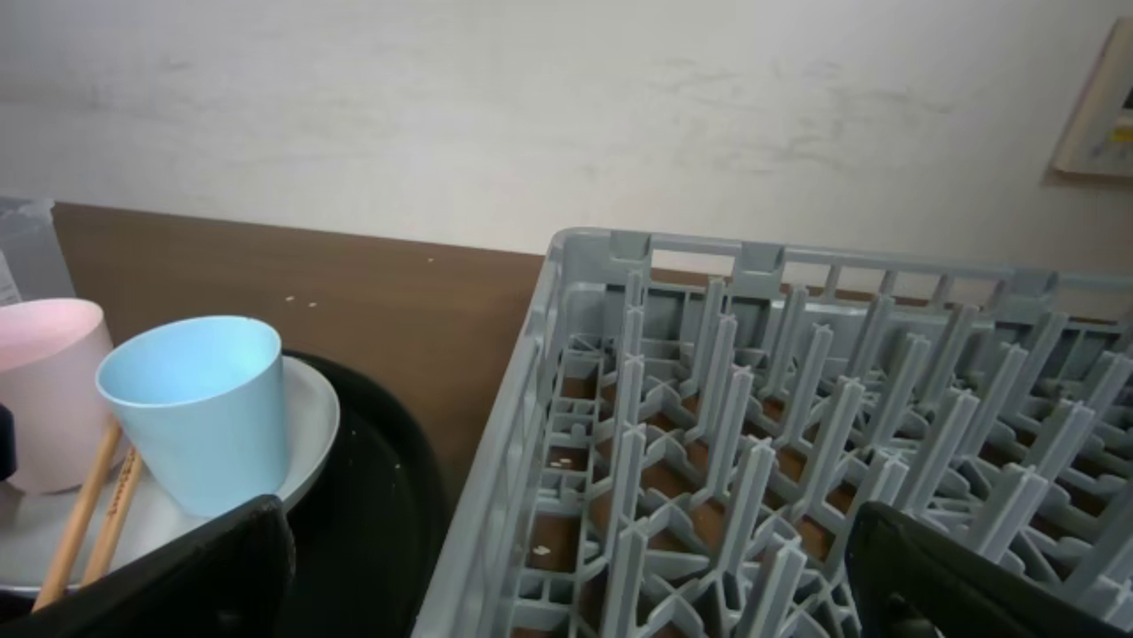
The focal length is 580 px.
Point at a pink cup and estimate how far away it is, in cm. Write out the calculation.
Location: (53, 328)
Edges: (55, 300), (55, 490)
Size in pixels = 490 − 300 = 190 px
Physical size ≈ 10.2 cm
Depth = focal length × physical size / size in pixels = 580 × 10.2 / 190 = 31.1 cm
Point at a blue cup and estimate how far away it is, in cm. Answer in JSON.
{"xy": [190, 380], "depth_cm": 30.6}
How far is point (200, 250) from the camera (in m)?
0.61
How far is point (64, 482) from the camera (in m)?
0.30
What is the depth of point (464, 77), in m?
0.57
